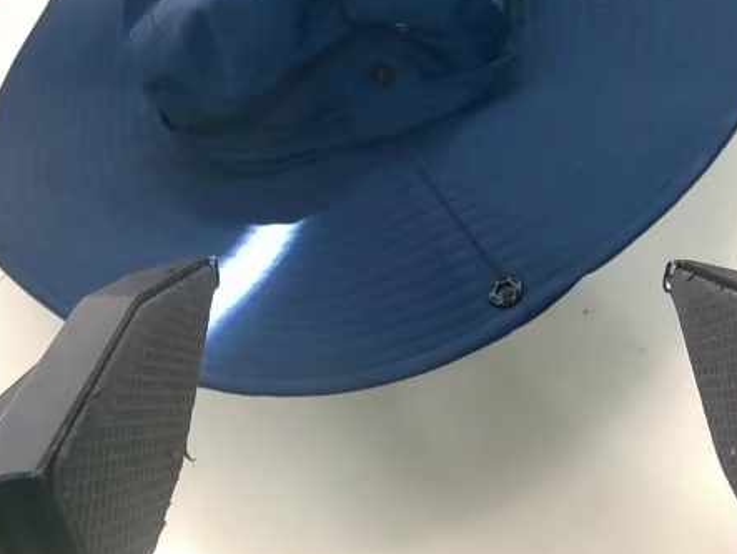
i need the depth for the point at <148, 531>
A) 3.9 centimetres
B) 15.3 centimetres
C) 7.7 centimetres
D) 2.0 centimetres
Answer: C) 7.7 centimetres
Could you tell me how far apart the point at <148, 531> and the point at <702, 272> really are?
A) 8.1 centimetres
B) 15.9 centimetres
Answer: A) 8.1 centimetres
the depth at the point at <709, 376>?
A) 4.1 centimetres
B) 6.2 centimetres
C) 14.0 centimetres
D) 9.3 centimetres
Answer: D) 9.3 centimetres
Find out if the point at <127, 375> is farther than 3.9 centimetres from the camera
A) Yes
B) No
Answer: A) Yes
Is the point at <85, 320> or is the point at <687, 311> the farther one from the camera?
A) the point at <687, 311>
B) the point at <85, 320>
Answer: A) the point at <687, 311>
What's the depth of the point at <125, 543> in this frame?
A) 3.4 centimetres
B) 7.1 centimetres
Answer: B) 7.1 centimetres
How much distance separates the camera from the point at <702, 272>?
A) 9.4 centimetres
B) 0.9 centimetres
C) 4.3 centimetres
D) 2.0 centimetres
Answer: A) 9.4 centimetres
Give the 3D distance separating the point at <709, 376> and the point at <127, 375>.
A) 7.8 centimetres
B) 16.8 centimetres
Answer: A) 7.8 centimetres
